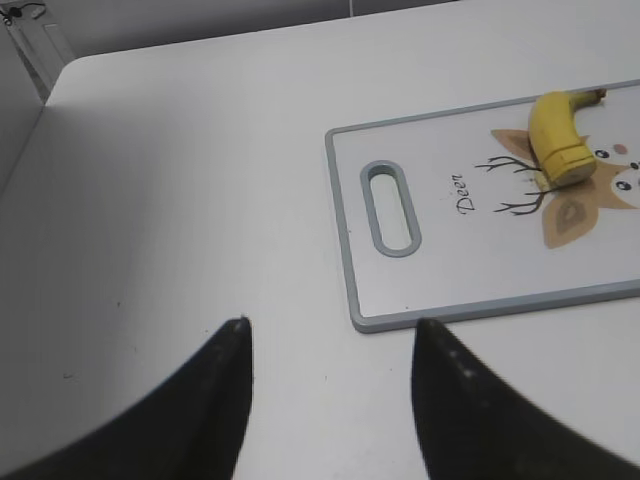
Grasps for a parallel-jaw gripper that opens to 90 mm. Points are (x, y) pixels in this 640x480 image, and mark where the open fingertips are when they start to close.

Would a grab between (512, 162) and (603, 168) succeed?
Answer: Yes

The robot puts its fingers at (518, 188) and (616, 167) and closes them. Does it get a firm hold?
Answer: No

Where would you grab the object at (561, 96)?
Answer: [[498, 144], [595, 132]]

